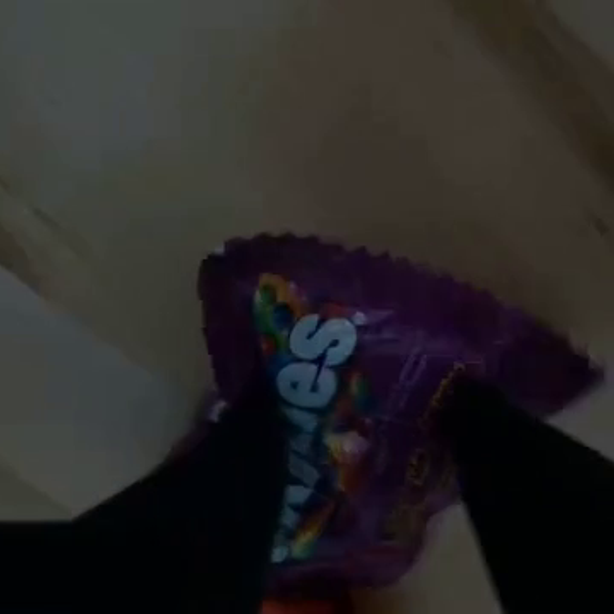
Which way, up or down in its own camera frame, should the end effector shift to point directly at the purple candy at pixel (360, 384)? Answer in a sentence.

Per the wrist feed, pointing the jaws at the purple candy at pixel (360, 384) needs a move up.

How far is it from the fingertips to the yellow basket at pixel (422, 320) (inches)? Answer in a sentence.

I can't see the yellow basket here.

